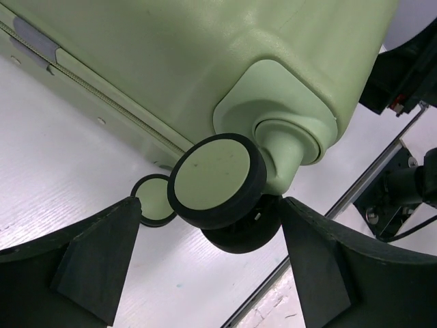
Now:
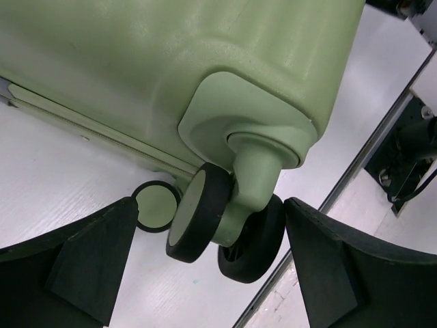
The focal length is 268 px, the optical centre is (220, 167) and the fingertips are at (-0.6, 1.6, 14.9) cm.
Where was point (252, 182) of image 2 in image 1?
[278, 163]
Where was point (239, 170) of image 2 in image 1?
[266, 155]
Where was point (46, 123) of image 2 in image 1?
[61, 101]
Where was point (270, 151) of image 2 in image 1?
[297, 140]
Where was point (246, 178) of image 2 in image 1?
[272, 160]
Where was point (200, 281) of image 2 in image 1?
[184, 285]
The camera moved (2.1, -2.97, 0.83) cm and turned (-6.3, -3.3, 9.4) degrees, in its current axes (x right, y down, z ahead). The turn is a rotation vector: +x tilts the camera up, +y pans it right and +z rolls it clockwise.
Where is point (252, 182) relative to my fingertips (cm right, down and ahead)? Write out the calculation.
Match in image 1: (278, 163)
Lens distortion: small
Without the rotation = (278, 163) rotated by (6.3, 3.3, -9.4) degrees = (291, 122)
Shift in y = 122 − 182 = -60 px
Pixels from centre = 122 − 167 = -45 px
Depth = (focal length × move down − pixels from centre × move ahead) / shift = (268 × (-2.97) − (-45) × 0.83) / (-60) = (-795.96 − (-37.35)) / (-60) = -758.61 / (-60) = 12.6 cm
Right of the camera = (x − centre x) × depth / focal length = (252 − 220) × 12.6 / 268 = 1.5 cm
Down from the camera = (y − centre y) × depth / focal length = (182 − 167) × 12.6 / 268 = 0.7 cm
From the fingertips = (right, down, depth) − fingertips = (1.5, 0.7, 12.6) − (-0.6, 1.6, 14.9) = (2.1, -0.9, -2.3) cm
Would closing now pinch that exact spot? no
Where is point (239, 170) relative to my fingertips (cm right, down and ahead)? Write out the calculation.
Match in image 1: (266, 155)
Lens distortion: small
Without the rotation = (266, 155) rotated by (6.3, 3.3, -9.4) degrees = (278, 116)
Shift in y = 116 − 170 = -54 px
Pixels from centre = 116 − 167 = -51 px
Depth = (focal length × move down − pixels from centre × move ahead) / shift = (268 × (-2.97) − (-51) × 0.83) / (-54) = (-795.96 − (-42.33)) / (-54) = -753.63 / (-54) = 14.0 cm
Right of the camera = (x − centre x) × depth / focal length = (239 − 220) × 14.0 / 268 = 1.0 cm
Down from the camera = (y − centre y) × depth / focal length = (170 − 167) × 14.0 / 268 = 0.2 cm
From the fingertips = (right, down, depth) − fingertips = (1.0, 0.2, 14.0) − (-0.6, 1.6, 14.9) = (1.6, -1.4, -0.9) cm
Would closing now pinch that exact spot? maybe
